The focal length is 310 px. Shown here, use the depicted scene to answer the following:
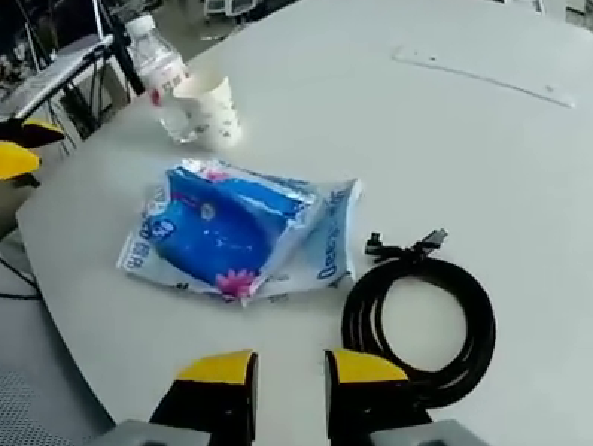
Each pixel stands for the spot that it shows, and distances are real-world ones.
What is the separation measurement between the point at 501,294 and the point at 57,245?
1.572ft

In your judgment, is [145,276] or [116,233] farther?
[116,233]

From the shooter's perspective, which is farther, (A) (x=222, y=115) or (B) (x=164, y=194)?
(A) (x=222, y=115)

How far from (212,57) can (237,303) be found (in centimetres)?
57.0

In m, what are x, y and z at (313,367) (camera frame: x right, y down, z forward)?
(0.012, 0.096, 0.193)

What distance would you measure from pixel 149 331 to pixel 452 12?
0.839m

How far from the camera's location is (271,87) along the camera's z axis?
1.438 ft

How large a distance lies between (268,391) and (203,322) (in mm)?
75

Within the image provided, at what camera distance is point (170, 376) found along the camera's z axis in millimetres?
203

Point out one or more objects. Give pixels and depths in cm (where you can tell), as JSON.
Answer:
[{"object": "blue tissue pack", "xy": [240, 230], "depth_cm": 24.2}, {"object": "black cable", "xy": [425, 316]}]

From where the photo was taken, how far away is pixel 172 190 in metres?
0.268

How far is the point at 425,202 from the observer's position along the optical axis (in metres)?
0.256

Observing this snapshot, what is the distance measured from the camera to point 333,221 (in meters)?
0.239

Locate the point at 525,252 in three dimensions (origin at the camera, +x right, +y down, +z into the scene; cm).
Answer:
(18.4, 2.6, 20.5)

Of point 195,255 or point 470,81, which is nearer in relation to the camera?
point 195,255

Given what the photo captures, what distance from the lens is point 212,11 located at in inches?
102.76

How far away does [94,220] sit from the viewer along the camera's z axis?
1.103ft

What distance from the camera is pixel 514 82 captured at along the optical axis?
345 millimetres
